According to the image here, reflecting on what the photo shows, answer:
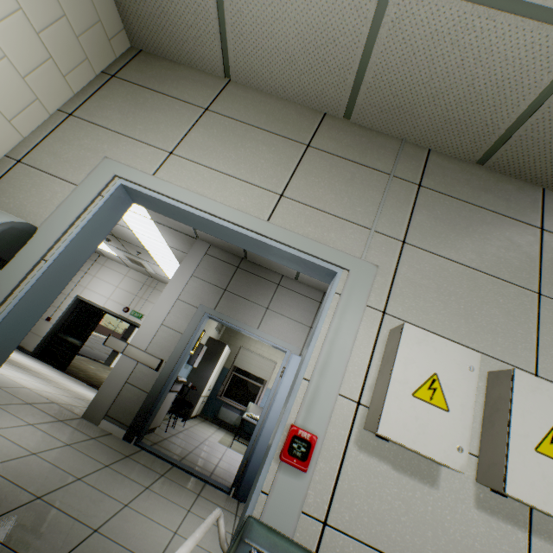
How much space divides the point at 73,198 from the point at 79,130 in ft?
1.96

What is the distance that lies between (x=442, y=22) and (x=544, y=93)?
2.27 ft

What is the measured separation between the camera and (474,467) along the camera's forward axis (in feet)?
4.09

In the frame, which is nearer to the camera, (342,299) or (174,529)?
(342,299)

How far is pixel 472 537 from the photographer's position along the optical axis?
1146mm

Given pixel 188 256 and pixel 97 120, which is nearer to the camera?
pixel 97 120

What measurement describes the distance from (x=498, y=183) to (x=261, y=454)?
13.3ft

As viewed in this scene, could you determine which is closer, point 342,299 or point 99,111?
point 342,299

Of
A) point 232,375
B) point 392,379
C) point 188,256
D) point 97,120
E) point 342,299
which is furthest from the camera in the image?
point 232,375

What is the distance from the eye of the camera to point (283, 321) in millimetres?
4719

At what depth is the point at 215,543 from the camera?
252 centimetres

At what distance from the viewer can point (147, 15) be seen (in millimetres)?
2035

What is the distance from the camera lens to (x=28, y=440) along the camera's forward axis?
9.02 ft

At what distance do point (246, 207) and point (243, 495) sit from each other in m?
3.86

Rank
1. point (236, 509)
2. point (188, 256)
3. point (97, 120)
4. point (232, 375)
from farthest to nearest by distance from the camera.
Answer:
point (232, 375), point (188, 256), point (236, 509), point (97, 120)

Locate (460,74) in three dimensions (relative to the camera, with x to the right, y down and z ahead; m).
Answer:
(1.06, -1.16, 1.59)

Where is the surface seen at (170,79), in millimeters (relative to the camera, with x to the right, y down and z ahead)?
(-831, -1549, 2170)

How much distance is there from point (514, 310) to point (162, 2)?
9.84ft

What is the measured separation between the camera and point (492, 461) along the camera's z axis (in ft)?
3.86

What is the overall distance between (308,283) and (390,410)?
3.80 m

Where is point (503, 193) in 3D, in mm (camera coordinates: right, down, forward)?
(1553, -565, 1893)

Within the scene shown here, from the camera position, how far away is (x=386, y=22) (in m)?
1.53

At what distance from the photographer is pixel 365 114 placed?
2000 millimetres
